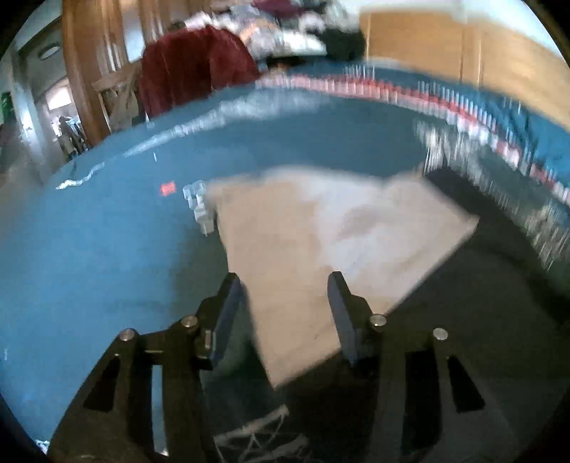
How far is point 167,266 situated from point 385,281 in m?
0.161

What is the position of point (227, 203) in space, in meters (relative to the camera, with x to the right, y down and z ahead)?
(-0.047, -0.024, 0.188)

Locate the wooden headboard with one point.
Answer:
[445,46]

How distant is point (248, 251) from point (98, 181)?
1.188 ft

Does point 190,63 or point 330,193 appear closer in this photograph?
point 330,193

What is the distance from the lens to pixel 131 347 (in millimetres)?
58

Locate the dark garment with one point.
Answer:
(473, 320)

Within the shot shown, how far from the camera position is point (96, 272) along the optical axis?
0.151 m

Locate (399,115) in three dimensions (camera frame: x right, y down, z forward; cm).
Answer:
(27.5, -26.6, 41.0)

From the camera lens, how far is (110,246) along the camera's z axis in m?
0.176

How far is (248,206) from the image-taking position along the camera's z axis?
18.5 centimetres

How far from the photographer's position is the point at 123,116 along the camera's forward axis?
106.9cm

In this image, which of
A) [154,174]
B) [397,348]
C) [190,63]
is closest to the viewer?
[397,348]

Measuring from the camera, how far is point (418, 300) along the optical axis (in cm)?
12.2

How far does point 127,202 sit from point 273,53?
1387mm

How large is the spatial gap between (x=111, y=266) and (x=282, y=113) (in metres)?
0.451

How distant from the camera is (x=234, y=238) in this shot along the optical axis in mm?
163

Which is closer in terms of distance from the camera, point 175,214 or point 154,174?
point 175,214

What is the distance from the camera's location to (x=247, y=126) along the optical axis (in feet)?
1.307

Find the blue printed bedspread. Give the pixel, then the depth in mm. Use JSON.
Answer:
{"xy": [106, 249], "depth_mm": 173}
